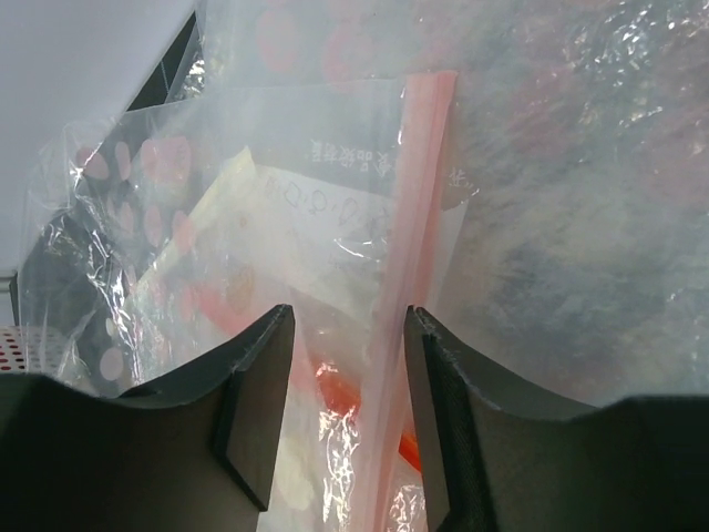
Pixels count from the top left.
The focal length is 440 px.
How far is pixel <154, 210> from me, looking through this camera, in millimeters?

276 millimeters

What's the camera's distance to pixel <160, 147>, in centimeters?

26.2 centimeters

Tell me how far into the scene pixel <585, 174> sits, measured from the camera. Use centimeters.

12.1 centimeters

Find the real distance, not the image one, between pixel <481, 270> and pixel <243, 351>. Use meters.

0.083 meters

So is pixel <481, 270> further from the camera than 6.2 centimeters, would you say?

yes

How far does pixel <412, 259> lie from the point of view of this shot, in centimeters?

16.0 centimeters

